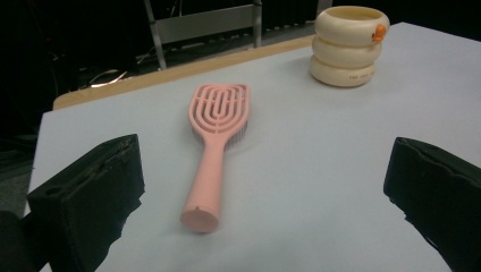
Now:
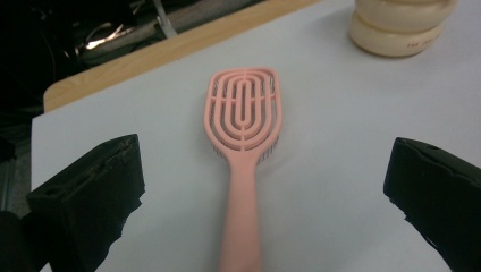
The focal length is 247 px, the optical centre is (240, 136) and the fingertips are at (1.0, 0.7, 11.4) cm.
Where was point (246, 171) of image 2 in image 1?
[217, 147]
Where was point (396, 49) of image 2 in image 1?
[342, 80]
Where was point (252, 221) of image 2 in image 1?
[215, 181]
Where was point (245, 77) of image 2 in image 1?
[224, 89]
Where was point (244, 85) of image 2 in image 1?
[223, 93]
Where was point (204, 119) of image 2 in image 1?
[189, 111]
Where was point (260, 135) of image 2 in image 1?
[230, 123]
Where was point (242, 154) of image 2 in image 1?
[215, 135]
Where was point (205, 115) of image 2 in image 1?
[190, 109]
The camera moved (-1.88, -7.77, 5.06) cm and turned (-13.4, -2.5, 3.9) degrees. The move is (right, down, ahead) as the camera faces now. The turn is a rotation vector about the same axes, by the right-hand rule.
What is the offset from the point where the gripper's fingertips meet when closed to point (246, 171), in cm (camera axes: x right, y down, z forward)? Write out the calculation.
Same point in image 1: (217, 147)
Lens distortion: small
Corrected for the turn = (217, 147) rotated by (13.4, 2.5, -3.9) degrees = (226, 90)
Parallax in y = 90 - 171 = -81 px
Pixels from centre = 90 - 136 = -46 px
Depth = (focal length × move down - pixels from centre × move ahead) / parallax = (247 × (-7.77) - (-46) × 5.06) / (-81) = (-1919.19 - (-232.76)) / (-81) = -1686.43 / (-81) = 20.8 cm
Right of the camera = (x - centre x) × depth / focal length = (246 - 240) × 20.8 / 247 = 0.5 cm
Down from the camera = (y - centre y) × depth / focal length = (171 - 136) × 20.8 / 247 = 2.9 cm
From the fingertips = (right, down, depth) - fingertips = (0.5, 2.9, 20.8) - (1.0, 0.7, 11.4) = (-0.5, 2.2, 9.4) cm
Would closing now pinch that exact spot? no
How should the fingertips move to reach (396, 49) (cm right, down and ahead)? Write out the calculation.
Same point in image 1: (342, 80)
Lens distortion: small
Corrected for the turn = (342, 80) rotated by (13.4, 2.5, -3.9) degrees = (358, 4)
Parallax in y = 4 - 49 = -45 px
Pixels from centre = 4 - 136 = -132 px
Depth = (focal length × move down - pixels from centre × move ahead) / parallax = (247 × (-7.77) - (-132) × 5.06) / (-45) = (-1919.19 - (-667.92)) / (-45) = -1251.27 / (-45) = 27.8 cm
Right of the camera ≈ 17.7 cm
Down from the camera ≈ -9.9 cm
From the fingertips = (right, down, depth) - fingertips = (17.7, -9.9, 27.8) - (1.0, 0.7, 11.4) = (16.7, -10.6, 16.4) cm
Would closing now pinch that exact spot? no
